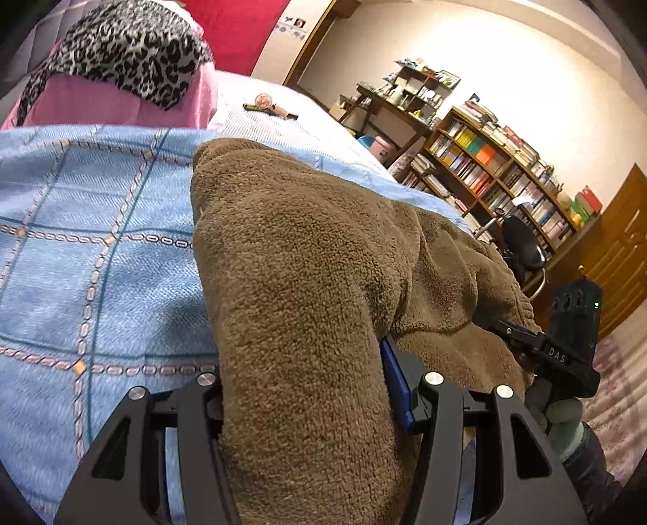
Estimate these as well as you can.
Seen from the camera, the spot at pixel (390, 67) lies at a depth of 256 cm.
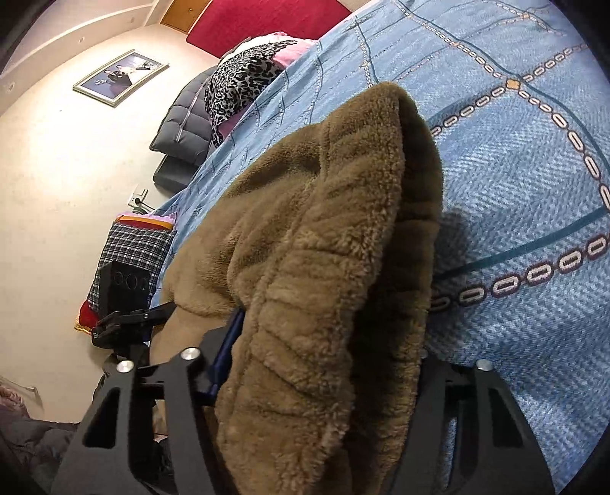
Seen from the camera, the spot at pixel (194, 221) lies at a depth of 72 cm.
